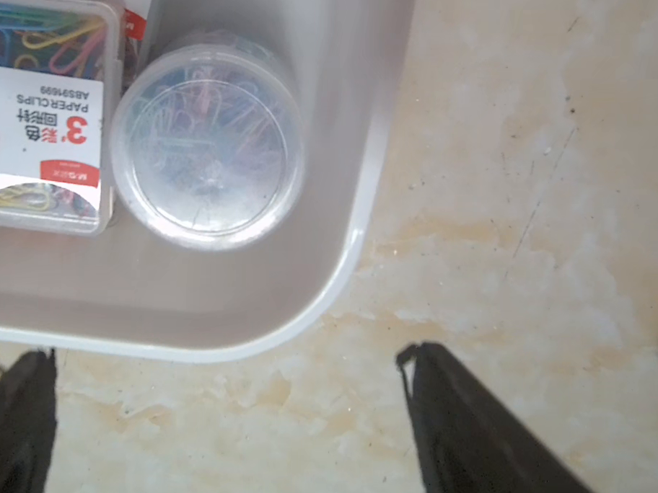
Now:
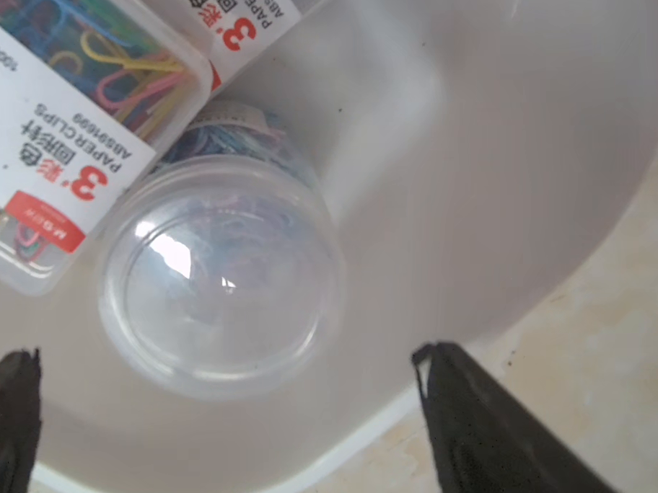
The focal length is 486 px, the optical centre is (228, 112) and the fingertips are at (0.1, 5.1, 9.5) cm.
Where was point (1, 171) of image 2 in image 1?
[24, 153]
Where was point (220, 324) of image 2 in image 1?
[229, 182]
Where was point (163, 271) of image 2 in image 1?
[163, 165]
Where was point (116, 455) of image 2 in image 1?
[223, 320]
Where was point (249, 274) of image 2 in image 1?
[223, 132]
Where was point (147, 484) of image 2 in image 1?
[254, 322]
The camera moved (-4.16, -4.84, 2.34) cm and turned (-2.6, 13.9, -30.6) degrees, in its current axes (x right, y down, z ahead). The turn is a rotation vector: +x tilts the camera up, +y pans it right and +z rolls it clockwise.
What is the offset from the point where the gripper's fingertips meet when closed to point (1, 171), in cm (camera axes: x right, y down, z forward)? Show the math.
Same point in image 1: (24, 153)
Lens distortion: small
Without the rotation = (24, 153) rotated by (2.6, -13.9, 30.6) degrees = (-113, -24)
Parallax in y = -24 − 171 = -195 px
Pixels from centre = -24 − 112 = -136 px
Depth = (focal length × move down − pixels from centre × move ahead) / parallax = (486 × (-4.84) − (-136) × 2.34) / (-195) = (-2352.24 − (-318.24)) / (-195) = -2034 / (-195) = 10.4 cm
Right of the camera = (x − centre x) × depth / focal length = (1 − 228) × 10.4 / 486 = -4.9 cm
Down from the camera = (y − centre y) × depth / focal length = (171 − 112) × 10.4 / 486 = 1.3 cm
Offset = (right, down, depth) − fingertips = (-4.9, 1.3, 10.4) − (0.1, 5.1, 9.5) = (-5.0, -3.8, 0.9) cm
Between the fingers? no
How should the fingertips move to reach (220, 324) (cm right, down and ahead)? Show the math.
Same point in image 1: (229, 182)
Lens distortion: small
Without the rotation = (229, 182) rotated by (2.6, -13.9, 30.6) degrees = (83, 122)
Parallax in y = 122 − 324 = -202 px
Pixels from centre = 122 − 112 = 10 px
Depth = (focal length × move down − pixels from centre × move ahead) / parallax = (486 × (-4.84) − 10 × 2.34) / (-202) = (-2352.24 − 23.4) / (-202) = -2375.64 / (-202) = 11.8 cm
Right of the camera ≈ -0.2 cm
Down from the camera ≈ 4.8 cm
Offset = (right, down, depth) − fingertips = (-0.2, 4.8, 11.8) − (0.1, 5.1, 9.5) = (-0.3, -0.3, 2.3) cm
Between the fingers? no
